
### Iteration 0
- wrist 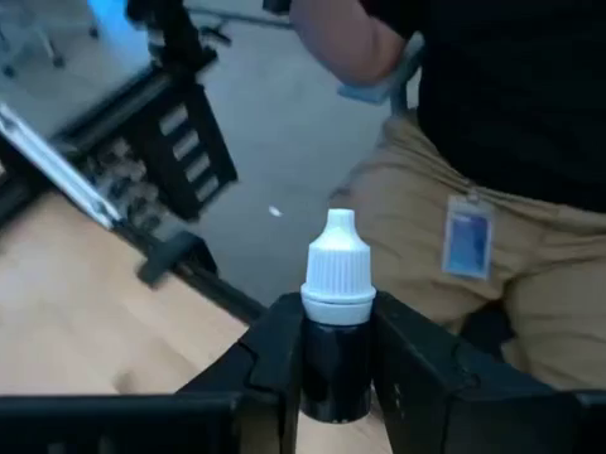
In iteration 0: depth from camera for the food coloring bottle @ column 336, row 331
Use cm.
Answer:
9 cm, roughly.
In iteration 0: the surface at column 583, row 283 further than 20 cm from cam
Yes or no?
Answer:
yes

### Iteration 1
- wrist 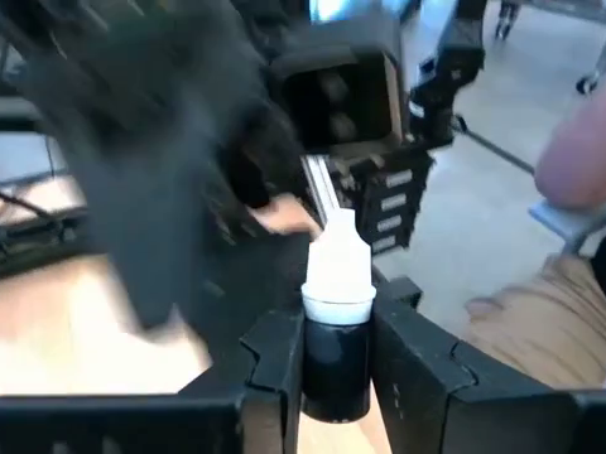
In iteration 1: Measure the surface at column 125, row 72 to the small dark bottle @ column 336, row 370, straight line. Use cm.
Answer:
~9 cm
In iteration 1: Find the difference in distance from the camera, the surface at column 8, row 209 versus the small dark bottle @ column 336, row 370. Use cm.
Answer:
It's 38 cm farther away.
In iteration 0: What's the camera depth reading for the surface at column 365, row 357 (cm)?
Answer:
Looks like 9 cm.
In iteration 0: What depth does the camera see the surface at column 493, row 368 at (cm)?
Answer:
About 6 cm from the camera.
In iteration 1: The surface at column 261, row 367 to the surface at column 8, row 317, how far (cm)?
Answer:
Looks like 42 cm.
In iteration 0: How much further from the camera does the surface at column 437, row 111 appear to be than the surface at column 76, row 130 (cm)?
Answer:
Estimated 13 cm.
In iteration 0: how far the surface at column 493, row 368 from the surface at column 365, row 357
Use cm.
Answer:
They're about 3 cm apart.
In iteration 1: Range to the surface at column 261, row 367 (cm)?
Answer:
Around 7 cm.
